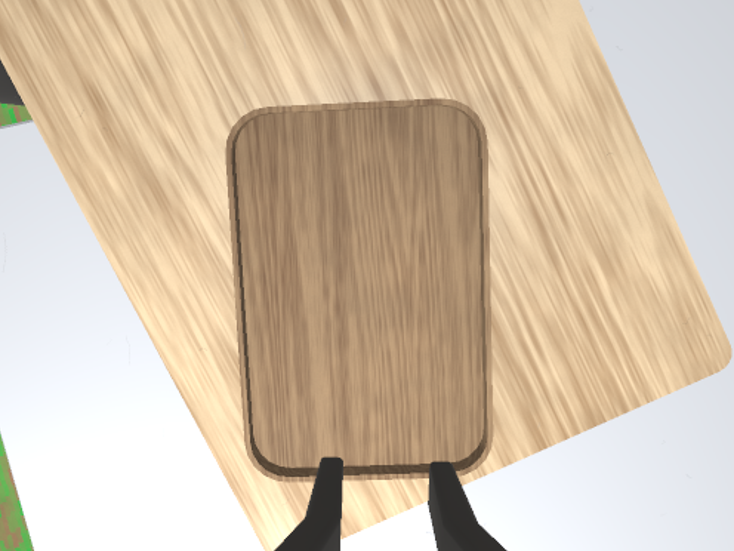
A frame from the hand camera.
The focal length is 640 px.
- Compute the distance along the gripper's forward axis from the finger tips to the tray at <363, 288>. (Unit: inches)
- approximately 10.8 inches
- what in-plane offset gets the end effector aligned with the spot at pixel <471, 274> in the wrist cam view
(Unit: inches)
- 2.8 inches right, then 0.1 inches up
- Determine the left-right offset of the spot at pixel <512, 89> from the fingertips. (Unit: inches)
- 3.7 inches right
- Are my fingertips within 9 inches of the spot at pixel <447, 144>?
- no
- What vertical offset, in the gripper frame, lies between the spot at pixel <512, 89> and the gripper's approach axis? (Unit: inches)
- 5.0 inches up
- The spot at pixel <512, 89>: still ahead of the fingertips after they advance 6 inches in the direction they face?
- yes
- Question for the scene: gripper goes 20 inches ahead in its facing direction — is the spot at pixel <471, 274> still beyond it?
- no
